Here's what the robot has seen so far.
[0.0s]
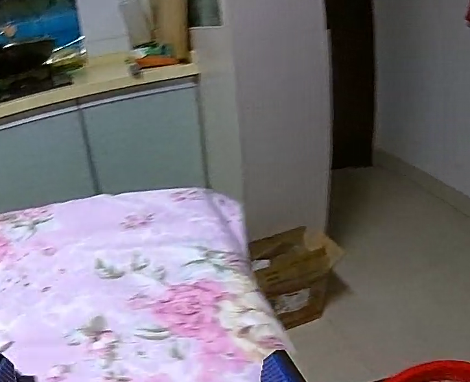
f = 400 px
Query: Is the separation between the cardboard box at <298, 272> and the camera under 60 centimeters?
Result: No
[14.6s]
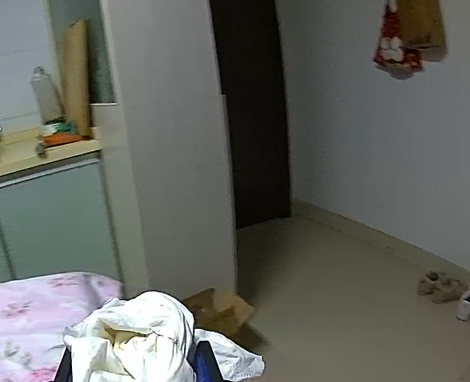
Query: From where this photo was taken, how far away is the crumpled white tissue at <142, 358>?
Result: 9.5 centimeters
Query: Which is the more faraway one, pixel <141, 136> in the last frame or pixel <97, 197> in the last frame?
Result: Pixel <97, 197> in the last frame
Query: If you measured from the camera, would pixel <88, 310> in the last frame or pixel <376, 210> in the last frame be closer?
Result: Pixel <88, 310> in the last frame
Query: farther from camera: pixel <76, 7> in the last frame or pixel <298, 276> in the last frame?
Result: Pixel <298, 276> in the last frame
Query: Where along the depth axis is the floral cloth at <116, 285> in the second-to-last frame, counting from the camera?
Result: 38.2 centimeters
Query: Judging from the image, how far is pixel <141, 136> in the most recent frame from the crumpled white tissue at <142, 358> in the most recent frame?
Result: 101.4 centimeters
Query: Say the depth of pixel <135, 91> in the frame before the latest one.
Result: 118.5 centimeters
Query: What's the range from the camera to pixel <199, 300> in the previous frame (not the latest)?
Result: 35.9 centimeters
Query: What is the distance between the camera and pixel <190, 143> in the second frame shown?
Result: 115.1 centimeters
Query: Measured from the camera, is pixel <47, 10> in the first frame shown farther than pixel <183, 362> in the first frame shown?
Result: Yes
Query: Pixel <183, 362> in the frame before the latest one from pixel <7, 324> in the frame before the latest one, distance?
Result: 18.4 centimeters
